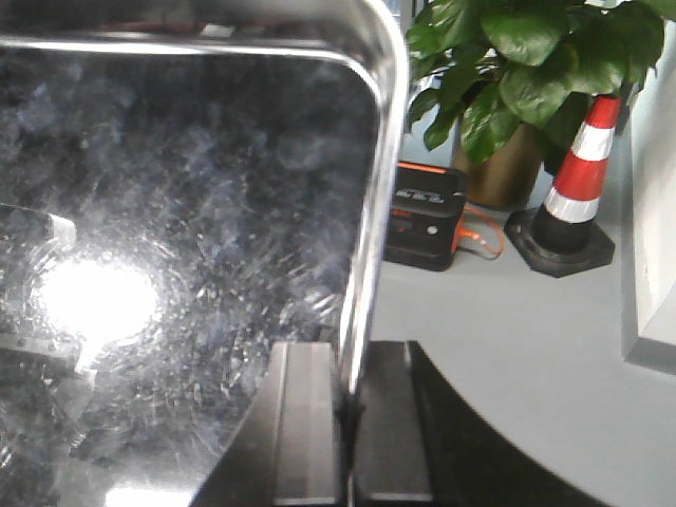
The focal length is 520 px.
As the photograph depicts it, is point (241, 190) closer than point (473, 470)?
No

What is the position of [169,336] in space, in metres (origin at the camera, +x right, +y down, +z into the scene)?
(-0.056, 0.033, 0.173)

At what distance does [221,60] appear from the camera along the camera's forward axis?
20.0 cm

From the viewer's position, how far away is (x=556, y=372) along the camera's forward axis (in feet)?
4.017

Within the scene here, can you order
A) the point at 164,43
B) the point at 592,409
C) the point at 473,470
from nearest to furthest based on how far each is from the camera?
the point at 473,470, the point at 164,43, the point at 592,409

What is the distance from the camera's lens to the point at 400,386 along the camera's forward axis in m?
0.097

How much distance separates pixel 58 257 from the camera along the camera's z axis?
19.5 centimetres

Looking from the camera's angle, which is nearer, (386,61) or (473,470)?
(473,470)

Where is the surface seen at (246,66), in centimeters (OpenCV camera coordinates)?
(-3.5, -6.4, 19.7)

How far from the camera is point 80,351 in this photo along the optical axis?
0.178 meters

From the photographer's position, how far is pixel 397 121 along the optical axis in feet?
0.525

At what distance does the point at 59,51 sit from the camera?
21.8cm

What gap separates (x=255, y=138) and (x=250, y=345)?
0.074 m

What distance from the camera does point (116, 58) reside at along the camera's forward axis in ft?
0.687

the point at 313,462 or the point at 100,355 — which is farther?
the point at 100,355

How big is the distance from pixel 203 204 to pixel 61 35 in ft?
0.332

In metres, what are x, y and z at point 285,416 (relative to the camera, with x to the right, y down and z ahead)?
(-0.009, 0.031, 0.091)

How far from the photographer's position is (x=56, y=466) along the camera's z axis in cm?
16.9

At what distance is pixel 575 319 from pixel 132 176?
1354 millimetres

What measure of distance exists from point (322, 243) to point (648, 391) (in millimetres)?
1299

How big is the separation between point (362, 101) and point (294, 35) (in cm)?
3.6

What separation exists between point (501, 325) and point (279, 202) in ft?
4.058

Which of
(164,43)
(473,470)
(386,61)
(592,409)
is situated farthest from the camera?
(592,409)
